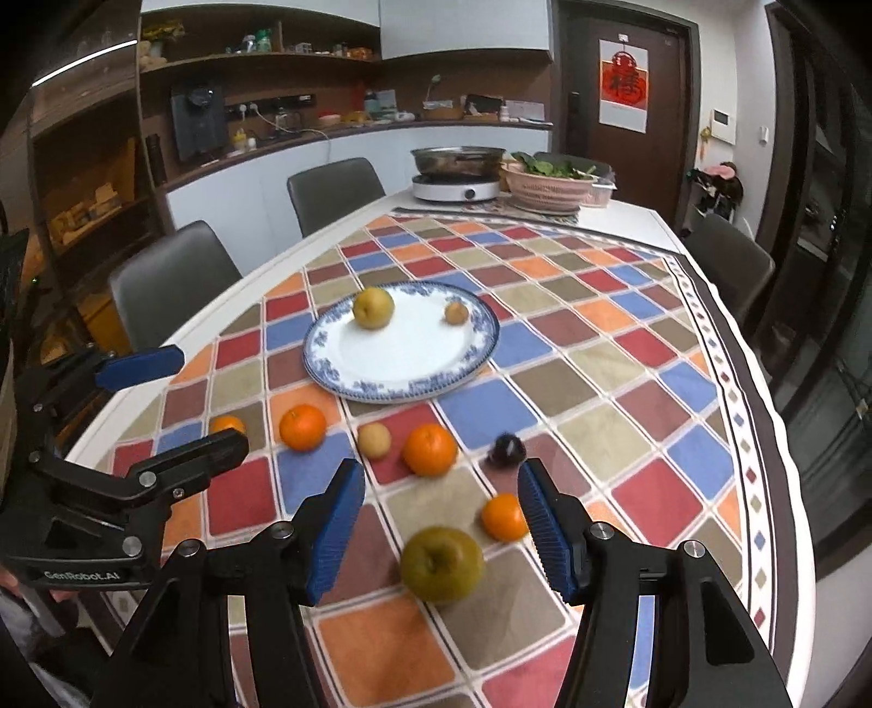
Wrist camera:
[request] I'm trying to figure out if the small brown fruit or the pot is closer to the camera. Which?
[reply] the small brown fruit
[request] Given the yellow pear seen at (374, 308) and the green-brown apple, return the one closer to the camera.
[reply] the green-brown apple
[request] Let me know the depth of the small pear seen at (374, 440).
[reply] 24.9 cm
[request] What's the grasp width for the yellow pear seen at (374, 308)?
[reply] 4.9 cm
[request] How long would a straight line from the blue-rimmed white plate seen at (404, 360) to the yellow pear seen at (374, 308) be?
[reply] 7.1 cm
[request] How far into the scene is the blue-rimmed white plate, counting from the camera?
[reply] 34.4 cm
